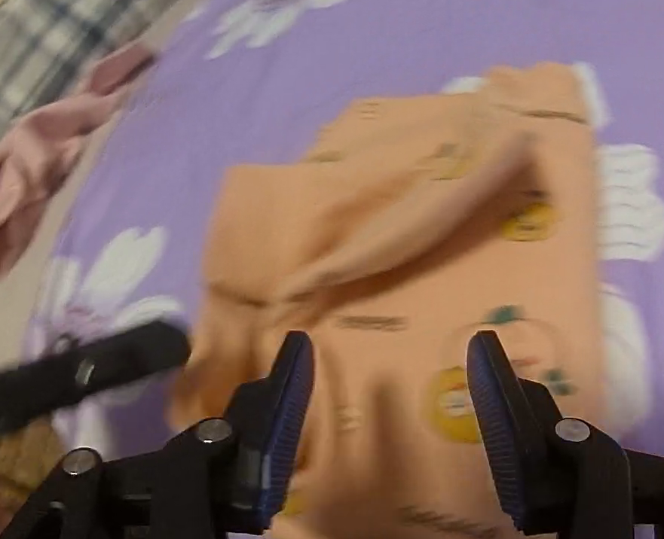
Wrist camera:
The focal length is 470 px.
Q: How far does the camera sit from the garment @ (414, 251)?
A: approx. 16.7 cm
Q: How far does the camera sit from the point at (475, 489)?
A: approx. 12.6 cm
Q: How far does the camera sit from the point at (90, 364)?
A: approx. 12.4 cm
